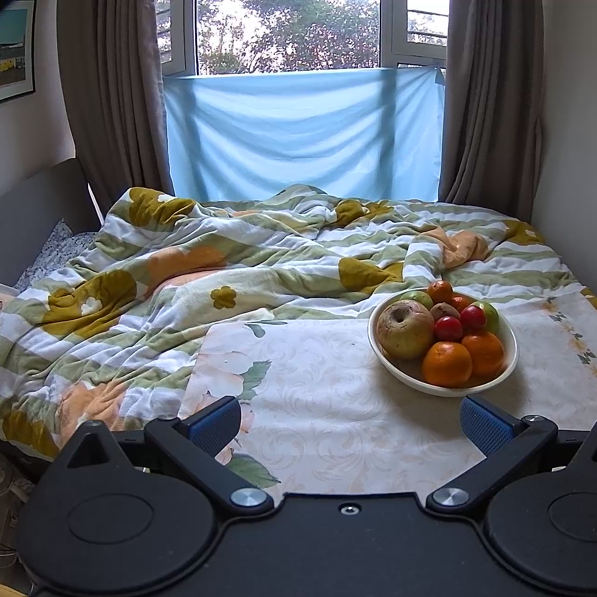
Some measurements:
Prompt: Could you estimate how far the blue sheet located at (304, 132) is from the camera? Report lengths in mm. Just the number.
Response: 1333

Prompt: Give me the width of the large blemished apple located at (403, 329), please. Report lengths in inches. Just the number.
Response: 2.8

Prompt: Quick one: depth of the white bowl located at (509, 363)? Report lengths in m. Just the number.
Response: 0.375

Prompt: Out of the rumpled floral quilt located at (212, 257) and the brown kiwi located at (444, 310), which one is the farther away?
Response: rumpled floral quilt

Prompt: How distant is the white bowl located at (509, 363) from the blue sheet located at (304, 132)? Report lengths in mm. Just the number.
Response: 1358

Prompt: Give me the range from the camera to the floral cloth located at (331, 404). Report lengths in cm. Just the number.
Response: 36.7

